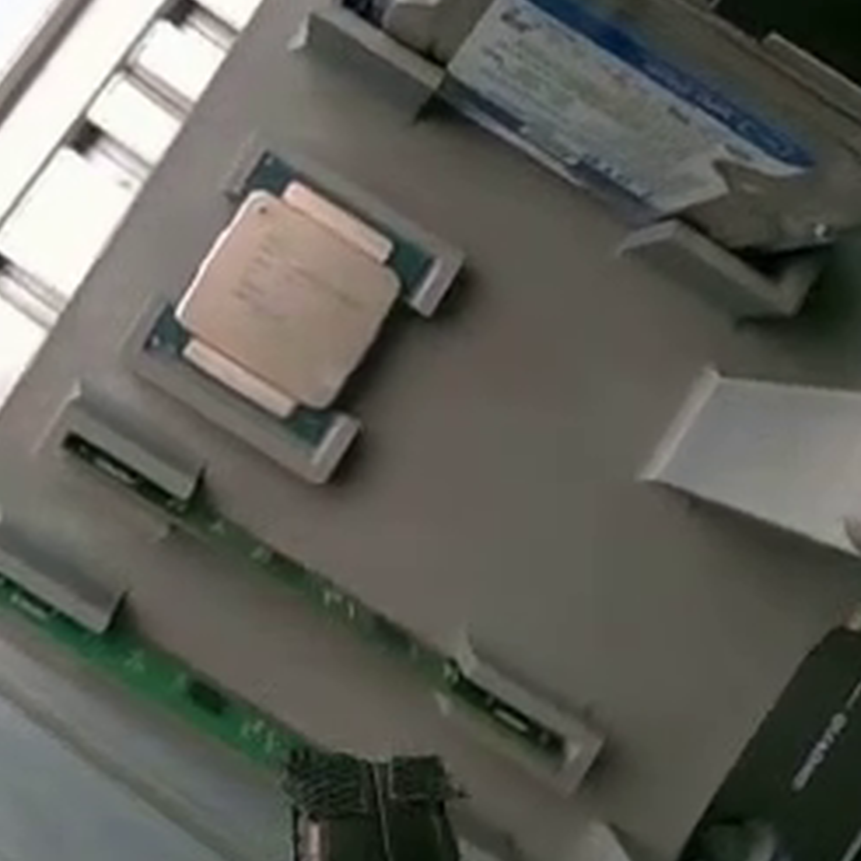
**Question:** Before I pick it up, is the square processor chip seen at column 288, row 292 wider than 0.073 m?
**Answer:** No.

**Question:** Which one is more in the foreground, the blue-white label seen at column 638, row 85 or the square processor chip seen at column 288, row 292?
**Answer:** The blue-white label.

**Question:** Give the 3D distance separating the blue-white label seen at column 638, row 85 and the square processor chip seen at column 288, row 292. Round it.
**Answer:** 11 cm.

